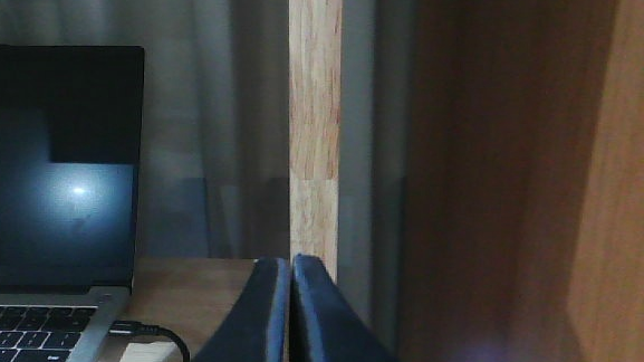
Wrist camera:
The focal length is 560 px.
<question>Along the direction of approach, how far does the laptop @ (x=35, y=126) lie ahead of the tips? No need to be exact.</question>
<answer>~0.37 metres</answer>
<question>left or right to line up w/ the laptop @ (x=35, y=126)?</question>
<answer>left</answer>
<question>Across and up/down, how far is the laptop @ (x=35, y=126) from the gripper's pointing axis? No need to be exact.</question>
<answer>left by 0.22 metres, down by 0.08 metres</answer>
